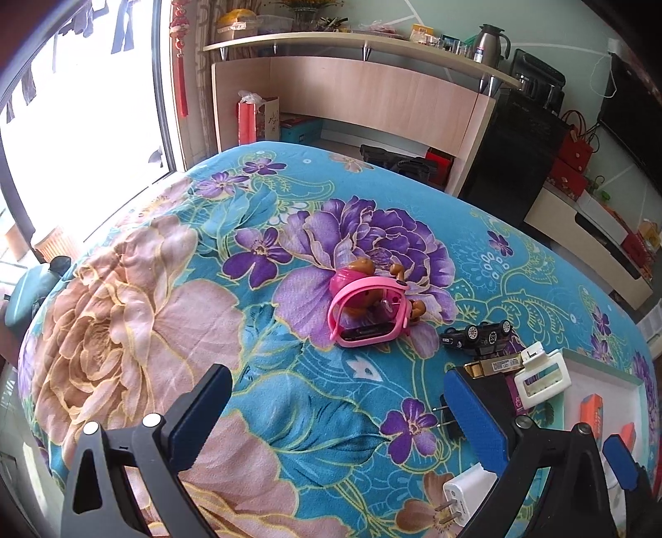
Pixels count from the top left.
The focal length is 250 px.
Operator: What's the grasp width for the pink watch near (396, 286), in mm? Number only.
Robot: 61
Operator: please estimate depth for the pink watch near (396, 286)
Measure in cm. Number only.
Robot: 17.1
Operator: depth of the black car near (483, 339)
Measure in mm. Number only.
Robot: 182
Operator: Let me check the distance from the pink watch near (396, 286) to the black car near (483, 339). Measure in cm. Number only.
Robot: 9.2
